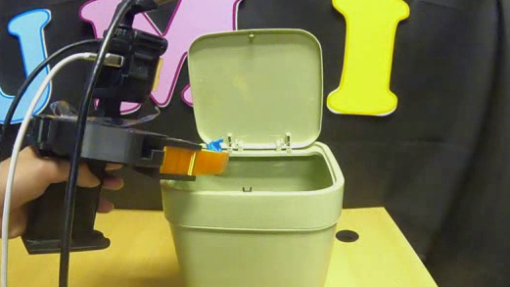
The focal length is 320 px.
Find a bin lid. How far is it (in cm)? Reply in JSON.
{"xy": [255, 69], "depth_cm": 42.0}
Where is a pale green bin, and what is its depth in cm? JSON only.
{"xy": [255, 215], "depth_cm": 29.7}
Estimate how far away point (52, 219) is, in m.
0.220
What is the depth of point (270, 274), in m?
0.326
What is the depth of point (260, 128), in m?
0.462
